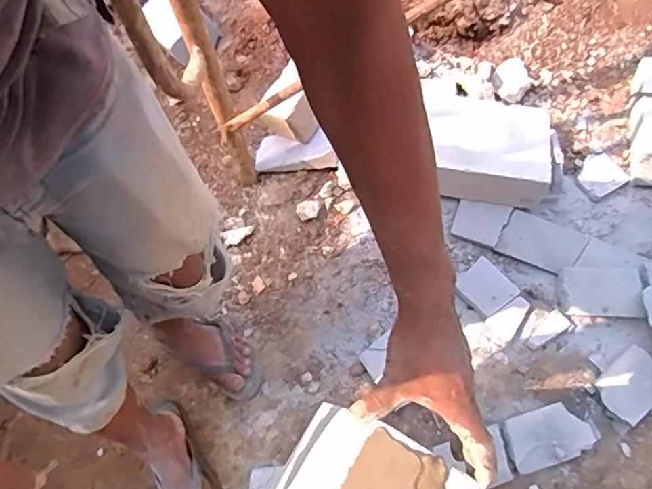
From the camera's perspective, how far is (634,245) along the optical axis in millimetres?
1181

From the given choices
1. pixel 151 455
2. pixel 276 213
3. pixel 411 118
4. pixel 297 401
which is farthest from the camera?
pixel 276 213

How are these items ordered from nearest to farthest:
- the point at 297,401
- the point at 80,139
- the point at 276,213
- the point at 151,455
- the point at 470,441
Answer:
the point at 470,441, the point at 80,139, the point at 151,455, the point at 297,401, the point at 276,213

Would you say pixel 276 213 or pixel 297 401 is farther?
pixel 276 213

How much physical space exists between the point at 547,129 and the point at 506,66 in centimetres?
29.7

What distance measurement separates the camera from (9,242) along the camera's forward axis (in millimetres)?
531

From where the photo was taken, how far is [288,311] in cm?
114.4

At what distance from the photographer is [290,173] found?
129.3 cm

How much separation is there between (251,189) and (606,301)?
0.854m

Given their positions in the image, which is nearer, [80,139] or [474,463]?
[474,463]

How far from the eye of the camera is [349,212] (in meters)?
1.233

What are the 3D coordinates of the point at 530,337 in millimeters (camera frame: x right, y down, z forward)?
(431, 196, 1072)

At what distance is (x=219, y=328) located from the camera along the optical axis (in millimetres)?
1125

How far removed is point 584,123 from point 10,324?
4.141 feet

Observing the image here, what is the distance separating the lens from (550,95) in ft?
4.362

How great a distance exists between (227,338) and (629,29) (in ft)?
4.180

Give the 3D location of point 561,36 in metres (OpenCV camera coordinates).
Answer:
(0.626, -0.552, 1.348)

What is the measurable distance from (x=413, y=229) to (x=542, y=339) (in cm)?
83.4

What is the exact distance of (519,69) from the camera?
1.322 m

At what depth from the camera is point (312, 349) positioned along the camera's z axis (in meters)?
1.117

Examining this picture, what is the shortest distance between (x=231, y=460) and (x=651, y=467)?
2.693 ft

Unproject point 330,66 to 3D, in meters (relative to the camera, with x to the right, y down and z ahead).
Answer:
(0.003, -0.114, 0.334)

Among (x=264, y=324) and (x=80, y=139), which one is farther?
(x=264, y=324)
